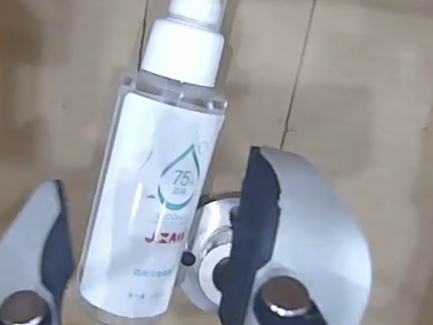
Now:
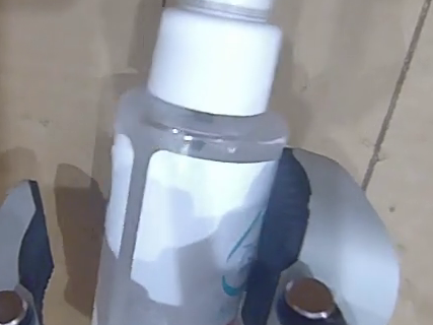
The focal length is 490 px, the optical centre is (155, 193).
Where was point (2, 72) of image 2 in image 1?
[40, 73]
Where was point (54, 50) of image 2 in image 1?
[75, 58]
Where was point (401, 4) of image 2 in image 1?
[293, 28]
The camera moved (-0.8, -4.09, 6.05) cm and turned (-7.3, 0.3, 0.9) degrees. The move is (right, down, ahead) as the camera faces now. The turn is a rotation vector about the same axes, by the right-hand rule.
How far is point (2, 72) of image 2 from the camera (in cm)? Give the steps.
In image 1: (40, 73)
Lens distortion: small
Corrected for the turn = (40, 73) rotated by (7.3, -0.3, -0.9) degrees = (30, 6)
Parallax in y = 6 − 72 = -66 px
Pixels from centre = 6 − 193 = -187 px
Depth = (focal length × move down − pixels from centre × move ahead) ÷ parallax = (490 × (-4.09) − (-187) × 6.05) ÷ (-66) = (-2004.1 − (-1131.35)) ÷ (-66) = -872.75 ÷ (-66) = 13.2 cm
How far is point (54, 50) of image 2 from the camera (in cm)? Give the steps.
In image 1: (75, 58)
Lens distortion: small
Corrected for the turn = (75, 58) rotated by (7.3, -0.3, -0.9) degrees = (66, -11)
Parallax in y = -11 − 50 = -61 px
Pixels from centre = -11 − 193 = -204 px
Depth = (focal length × move down − pixels from centre × move ahead) ÷ parallax = (490 × (-4.09) − (-204) × 6.05) ÷ (-61) = (-2004.1 − (-1234.2)) ÷ (-61) = -769.9 ÷ (-61) = 12.6 cm
